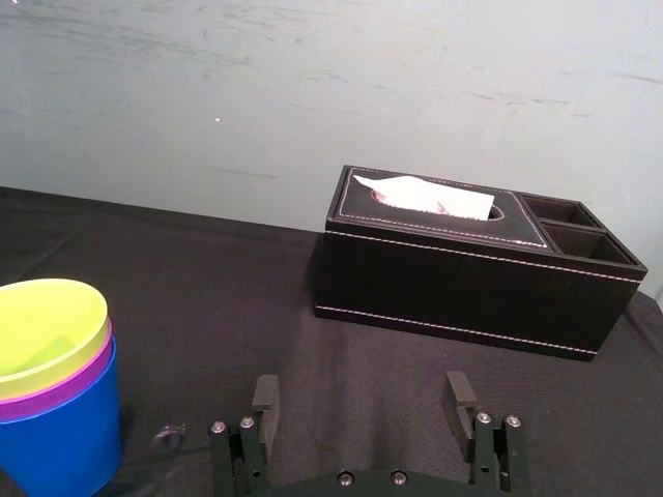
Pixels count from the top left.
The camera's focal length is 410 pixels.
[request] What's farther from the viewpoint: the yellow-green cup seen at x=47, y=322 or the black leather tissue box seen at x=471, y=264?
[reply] The black leather tissue box.
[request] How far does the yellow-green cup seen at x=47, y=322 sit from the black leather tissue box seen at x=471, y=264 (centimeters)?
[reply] ~26.9 centimeters.
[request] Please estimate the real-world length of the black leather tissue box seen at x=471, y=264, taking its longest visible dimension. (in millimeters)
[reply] ~239 millimeters.
